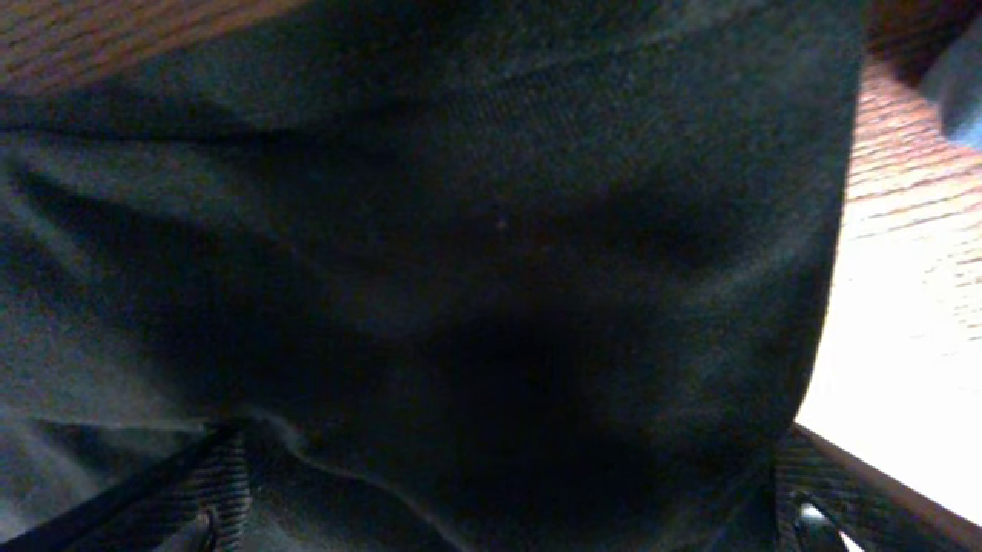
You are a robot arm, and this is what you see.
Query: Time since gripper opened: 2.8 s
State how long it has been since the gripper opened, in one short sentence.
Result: It has been 2.8 s since the gripper opened.
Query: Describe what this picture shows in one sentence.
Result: A dark, wrinkled piece of fabric lies across a wood-grain surface, with ridged gripper fingers at the bottom corners and bright glare on the right.
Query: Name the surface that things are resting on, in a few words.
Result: A brown wood-grain surface
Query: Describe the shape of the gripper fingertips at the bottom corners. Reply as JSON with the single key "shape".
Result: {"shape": "tapered with ridges"}
Query: The gripper tips — how far from the black garment at column 459, row 262?
Result: 3.8 centimetres away.
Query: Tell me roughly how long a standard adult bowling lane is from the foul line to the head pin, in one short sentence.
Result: It is about 18.3 metres (60 feet) long.
